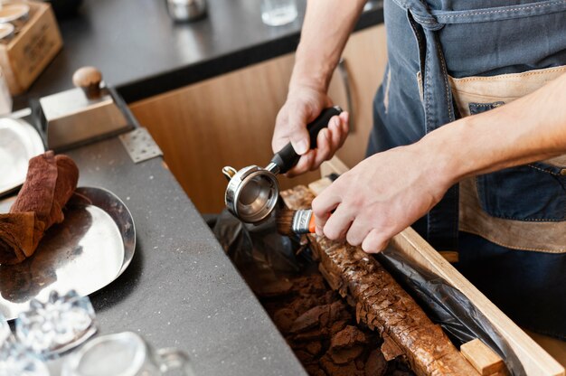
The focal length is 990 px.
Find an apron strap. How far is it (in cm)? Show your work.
Location: (436, 117)
Opposite edges: (421, 2), (448, 249)
Apparent span = sqrt((448 - 421)^2 + (249 - 2)^2) = 248 px
Real span: about 34.8 cm
Distance from the camera = focal length * real span / apparent span = 990 * 34.8 / 248 = 138.9 cm
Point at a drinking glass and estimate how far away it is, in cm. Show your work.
Location: (56, 324)
Opposite edges: (16, 336), (93, 310)
Apparent span = sqrt((93 - 16)^2 + (336 - 310)^2) = 81 px
Real span: about 8.7 cm
Distance from the camera = focal length * real span / apparent span = 990 * 8.7 / 81 = 106.3 cm
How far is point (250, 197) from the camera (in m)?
1.37
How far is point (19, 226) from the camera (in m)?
1.26
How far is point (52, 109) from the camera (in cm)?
156.9
